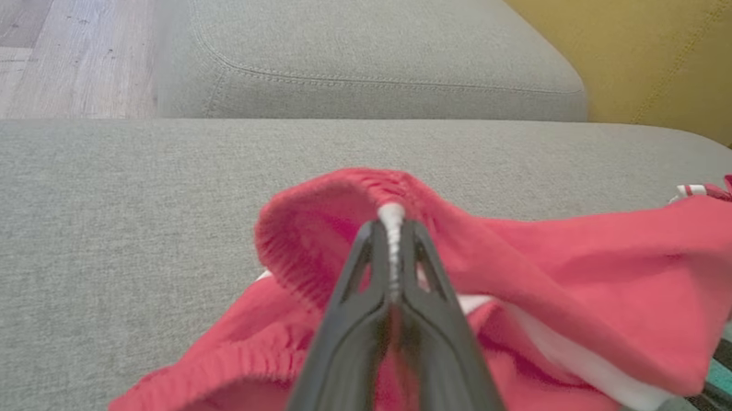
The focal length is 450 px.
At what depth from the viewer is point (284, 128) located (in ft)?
1.094

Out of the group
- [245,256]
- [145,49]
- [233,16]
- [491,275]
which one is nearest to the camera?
[491,275]

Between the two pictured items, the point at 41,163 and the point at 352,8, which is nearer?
the point at 41,163

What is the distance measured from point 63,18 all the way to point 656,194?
1.221 m

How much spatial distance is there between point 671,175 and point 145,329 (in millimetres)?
443

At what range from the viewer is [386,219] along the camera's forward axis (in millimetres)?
95

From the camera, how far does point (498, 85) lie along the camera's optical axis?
550mm

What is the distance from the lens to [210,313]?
195 millimetres

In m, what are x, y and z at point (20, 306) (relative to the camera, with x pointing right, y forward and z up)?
(-0.136, 0.181, -0.040)

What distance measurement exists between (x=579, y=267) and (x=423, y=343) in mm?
115

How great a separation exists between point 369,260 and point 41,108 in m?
0.939

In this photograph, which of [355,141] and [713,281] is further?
[355,141]

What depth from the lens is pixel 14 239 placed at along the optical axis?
20.4 cm

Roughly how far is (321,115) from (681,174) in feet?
1.180

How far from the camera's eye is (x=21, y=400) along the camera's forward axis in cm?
15.7

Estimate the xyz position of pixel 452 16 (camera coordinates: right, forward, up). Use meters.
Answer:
(0.116, 0.594, 0.255)

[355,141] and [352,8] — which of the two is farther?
[352,8]

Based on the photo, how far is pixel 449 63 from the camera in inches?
20.89

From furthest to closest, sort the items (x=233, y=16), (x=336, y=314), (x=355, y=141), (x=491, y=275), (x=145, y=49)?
(x=145, y=49)
(x=233, y=16)
(x=355, y=141)
(x=491, y=275)
(x=336, y=314)

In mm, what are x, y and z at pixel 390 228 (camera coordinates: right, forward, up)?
(5, 93, -5)

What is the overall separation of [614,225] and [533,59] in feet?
1.614

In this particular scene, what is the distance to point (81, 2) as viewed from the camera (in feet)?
3.621

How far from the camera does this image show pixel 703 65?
22.72 inches
